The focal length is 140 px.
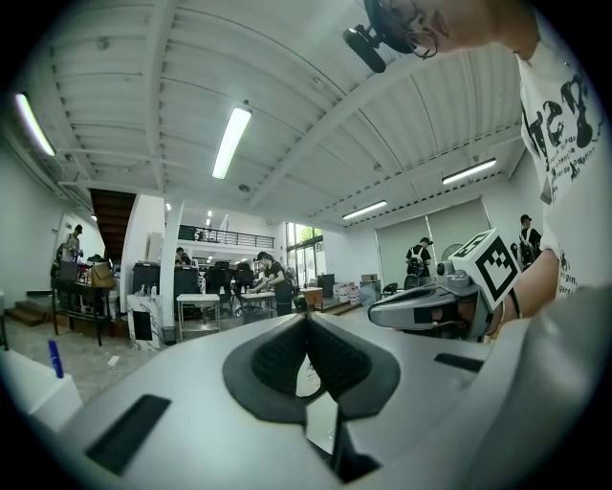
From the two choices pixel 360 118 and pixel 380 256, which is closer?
pixel 360 118

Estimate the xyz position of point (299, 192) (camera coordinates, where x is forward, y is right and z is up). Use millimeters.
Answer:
(3454, -169, 1236)

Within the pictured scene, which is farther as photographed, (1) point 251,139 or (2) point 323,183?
(2) point 323,183

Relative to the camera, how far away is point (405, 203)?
425.6cm

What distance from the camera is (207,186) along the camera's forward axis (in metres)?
2.736

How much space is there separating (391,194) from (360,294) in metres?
3.543

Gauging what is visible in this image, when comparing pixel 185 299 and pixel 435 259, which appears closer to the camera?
pixel 185 299

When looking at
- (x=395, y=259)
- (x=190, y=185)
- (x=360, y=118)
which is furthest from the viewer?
(x=395, y=259)

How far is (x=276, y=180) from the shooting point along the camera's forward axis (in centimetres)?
260.5

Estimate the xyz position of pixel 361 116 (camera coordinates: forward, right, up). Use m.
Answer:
(1.562, 0.772, 1.770)

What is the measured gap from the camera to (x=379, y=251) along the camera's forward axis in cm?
510.6

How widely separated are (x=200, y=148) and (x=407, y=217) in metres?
5.881

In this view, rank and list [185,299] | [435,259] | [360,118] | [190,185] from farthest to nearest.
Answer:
[435,259] > [190,185] > [185,299] > [360,118]

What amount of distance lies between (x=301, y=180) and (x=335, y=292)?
4395 mm

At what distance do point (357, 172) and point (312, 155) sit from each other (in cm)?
108.9

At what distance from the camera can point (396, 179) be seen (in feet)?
9.604

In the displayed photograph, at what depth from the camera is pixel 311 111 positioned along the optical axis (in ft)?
4.895

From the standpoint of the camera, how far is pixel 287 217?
4337 mm

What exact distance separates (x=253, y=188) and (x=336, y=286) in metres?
4.600

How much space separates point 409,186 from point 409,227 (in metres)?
1.749

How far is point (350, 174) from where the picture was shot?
9.357 feet

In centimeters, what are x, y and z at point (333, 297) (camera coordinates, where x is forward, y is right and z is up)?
(566.7, 109.2, -223.5)

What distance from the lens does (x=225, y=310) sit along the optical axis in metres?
3.260
